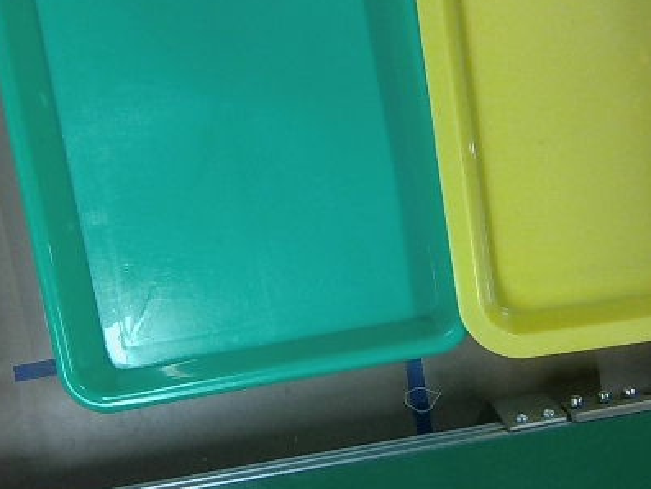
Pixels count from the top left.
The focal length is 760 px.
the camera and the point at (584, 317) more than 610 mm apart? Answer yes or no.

no

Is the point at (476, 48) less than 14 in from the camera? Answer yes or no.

no

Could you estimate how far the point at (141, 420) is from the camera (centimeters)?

48.4 cm

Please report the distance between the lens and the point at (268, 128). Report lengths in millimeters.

468 mm

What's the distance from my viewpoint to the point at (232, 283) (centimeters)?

47.3 cm

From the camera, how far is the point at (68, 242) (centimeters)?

47.0 cm

